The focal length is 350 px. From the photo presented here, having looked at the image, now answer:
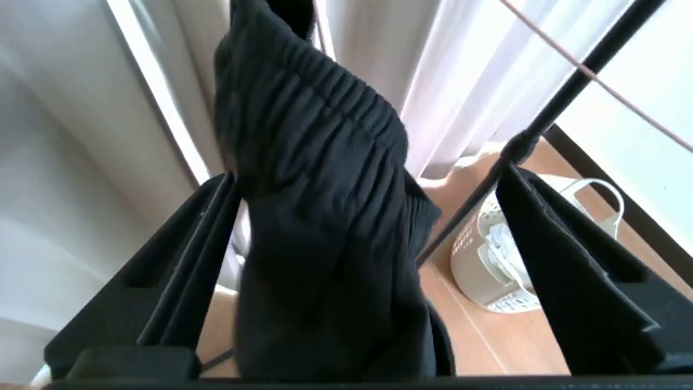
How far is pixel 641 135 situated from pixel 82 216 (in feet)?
5.61

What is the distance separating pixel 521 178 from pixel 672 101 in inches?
56.43

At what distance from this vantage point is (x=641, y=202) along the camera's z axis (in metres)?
1.37

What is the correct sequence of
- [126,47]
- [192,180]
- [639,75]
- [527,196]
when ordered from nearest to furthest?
1. [527,196]
2. [126,47]
3. [192,180]
4. [639,75]

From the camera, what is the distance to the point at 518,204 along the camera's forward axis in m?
0.20

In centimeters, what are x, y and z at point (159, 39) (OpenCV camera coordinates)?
(-22.8, -19.2, 43.1)

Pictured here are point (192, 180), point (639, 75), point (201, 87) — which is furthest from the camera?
point (639, 75)

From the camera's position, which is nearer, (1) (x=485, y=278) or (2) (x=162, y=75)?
(2) (x=162, y=75)

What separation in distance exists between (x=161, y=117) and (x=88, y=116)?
0.09m

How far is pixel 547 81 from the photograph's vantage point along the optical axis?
1.16m

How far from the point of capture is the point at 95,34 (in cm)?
39.0

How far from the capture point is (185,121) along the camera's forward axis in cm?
55.4

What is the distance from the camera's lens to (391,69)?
67.6cm

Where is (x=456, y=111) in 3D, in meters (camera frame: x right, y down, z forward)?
(0.313, -0.237, 0.989)

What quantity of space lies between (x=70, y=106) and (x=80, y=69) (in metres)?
0.06

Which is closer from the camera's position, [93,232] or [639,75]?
[93,232]

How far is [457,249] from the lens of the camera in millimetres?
1178

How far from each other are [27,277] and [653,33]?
5.974ft

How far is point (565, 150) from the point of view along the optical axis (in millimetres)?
1552

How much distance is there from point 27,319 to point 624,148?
192.8 cm

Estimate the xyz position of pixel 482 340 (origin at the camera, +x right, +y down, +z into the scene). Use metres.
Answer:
(0.451, 0.477, 1.153)

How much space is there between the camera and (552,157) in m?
1.58

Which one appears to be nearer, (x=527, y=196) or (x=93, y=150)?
(x=527, y=196)
